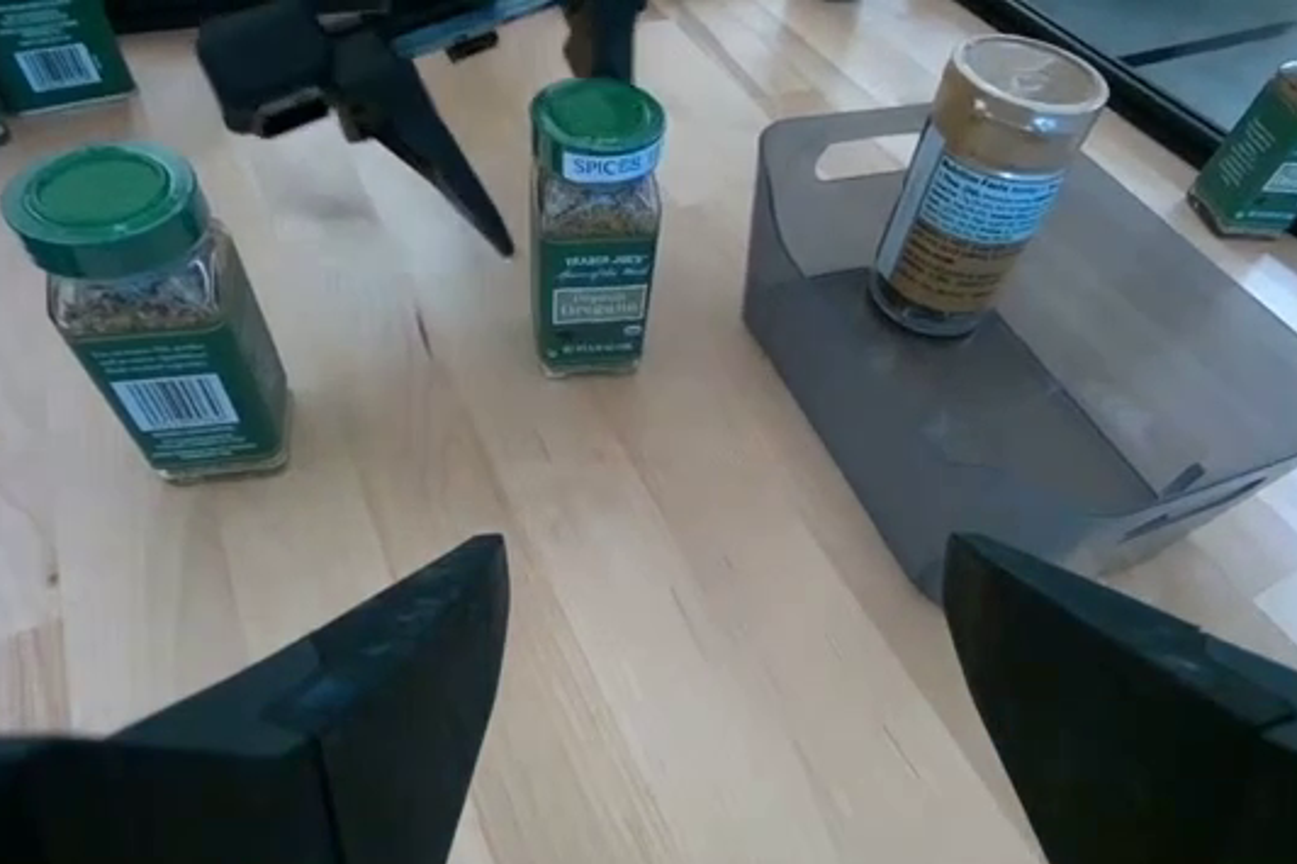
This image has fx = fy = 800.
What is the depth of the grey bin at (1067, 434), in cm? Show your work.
Actual span ≈ 15.5 cm
Opposite edges: (820, 434), (1157, 217)
Apparent span = √((1157 - 820)² + (434 - 217)²) = 401 px
Distance from the camera = focal length × actual span / apparent span = 800 × 15.5 / 401 = 30.9 cm
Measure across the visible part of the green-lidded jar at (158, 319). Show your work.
Actual span ≈ 10.6 cm
Opposite edges: (82, 149), (228, 472)
Apparent span = √((228 - 82)² + (472 - 149)²) = 354 px
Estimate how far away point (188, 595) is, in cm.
25.1
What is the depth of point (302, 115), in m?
0.302
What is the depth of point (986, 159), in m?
0.292
